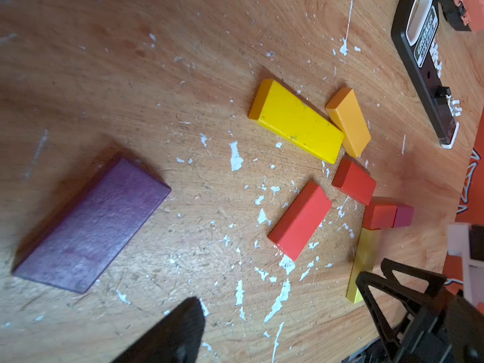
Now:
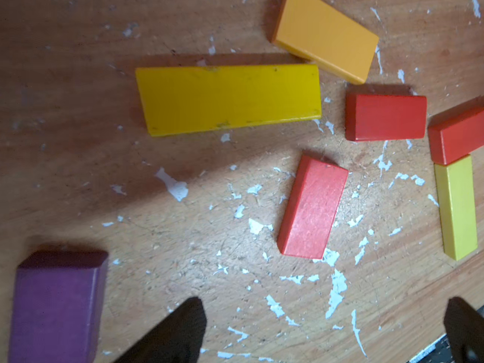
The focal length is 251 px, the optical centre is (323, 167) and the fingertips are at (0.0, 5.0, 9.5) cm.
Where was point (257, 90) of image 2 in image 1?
[316, 129]
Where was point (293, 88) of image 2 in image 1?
[330, 139]
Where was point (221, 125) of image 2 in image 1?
[292, 137]
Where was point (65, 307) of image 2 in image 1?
[128, 210]
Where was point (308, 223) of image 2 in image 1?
[297, 230]
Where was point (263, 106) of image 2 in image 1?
[314, 140]
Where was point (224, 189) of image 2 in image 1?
[260, 178]
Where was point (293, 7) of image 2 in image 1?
[348, 99]
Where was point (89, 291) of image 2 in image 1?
[153, 205]
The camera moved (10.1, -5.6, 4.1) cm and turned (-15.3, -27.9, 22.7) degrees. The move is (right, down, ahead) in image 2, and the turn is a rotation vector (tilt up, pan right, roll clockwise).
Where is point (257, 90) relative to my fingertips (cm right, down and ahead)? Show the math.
In image 1: (316, 129)
Lens distortion: small
Without the rotation = (316, 129) rotated by (15.3, 27.9, -22.7) degrees = (416, 28)
Disparity in x = 416 - 257 = 159 px
Pixels from centre = 416 - 323 = 93 px
Depth = (focal length × move right - pixels from centre × move ahead) / disparity = (251 × 10.1 - 93 × 4.1) / 159 = (2535.1 - 381.3) / 159 = 2153.8 / 159 = 13.5 cm
Right of the camera ≈ -3.6 cm
Down from the camera ≈ -3.9 cm
Offset = (right, down, depth) - fingertips = (-3.6, -3.9, 13.5) - (0.0, 5.0, 9.5) = (-3.6, -8.9, 4.0) cm
Between the fingers? no
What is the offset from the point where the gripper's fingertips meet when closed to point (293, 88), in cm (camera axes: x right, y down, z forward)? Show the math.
In image 1: (330, 139)
Lens distortion: small
Without the rotation = (330, 139) rotated by (15.3, 27.9, -22.7) degrees = (437, 30)
Disparity in x = 437 - 293 = 144 px
Pixels from centre = 437 - 323 = 114 px
Depth = (focal length × move right - pixels from centre × move ahead) / disparity = (251 × 10.1 - 114 × 4.1) / 144 = (2535.1 - 467.4) / 144 = 2067.7 / 144 = 14.4 cm
Right of the camera ≈ -1.7 cm
Down from the camera ≈ -4.3 cm
Offset = (right, down, depth) - fingertips = (-1.7, -4.3, 14.4) - (0.0, 5.0, 9.5) = (-1.7, -9.3, 4.9) cm
Between the fingers? no
